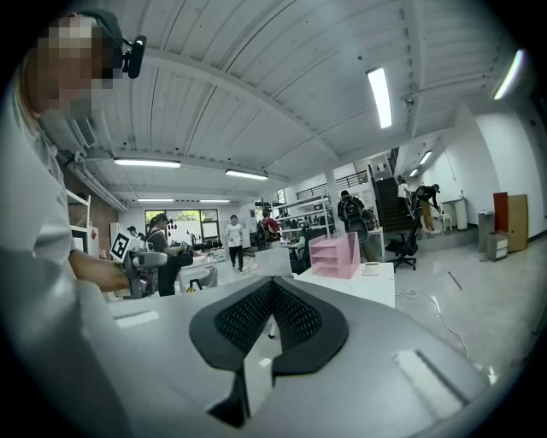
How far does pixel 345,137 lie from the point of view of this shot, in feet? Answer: 8.0ft
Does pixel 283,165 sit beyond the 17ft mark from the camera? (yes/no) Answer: no
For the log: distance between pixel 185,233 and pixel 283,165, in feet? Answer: 17.8ft
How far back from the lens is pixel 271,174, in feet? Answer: 13.4ft
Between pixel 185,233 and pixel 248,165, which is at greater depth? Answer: pixel 185,233
